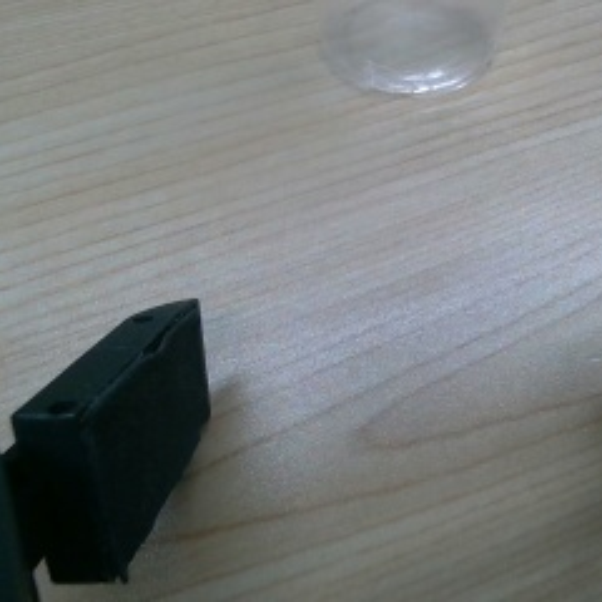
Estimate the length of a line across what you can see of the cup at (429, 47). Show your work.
Real size ≈ 4.8 cm
Endpoints: (322, 47), (495, 47)
Apparent size = 495 - 322 = 173 px
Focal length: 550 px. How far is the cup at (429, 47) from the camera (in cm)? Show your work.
Depth = focal length · real size / apparent size = 550 · 4.8 / 173 = 15.3 cm
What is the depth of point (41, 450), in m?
0.060
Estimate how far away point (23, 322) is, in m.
0.111
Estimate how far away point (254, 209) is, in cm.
12.5
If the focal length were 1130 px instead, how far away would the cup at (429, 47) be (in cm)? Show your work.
Depth = focal length · real size / apparent size = 1130 · 4.8 / 173 = 31.4 cm
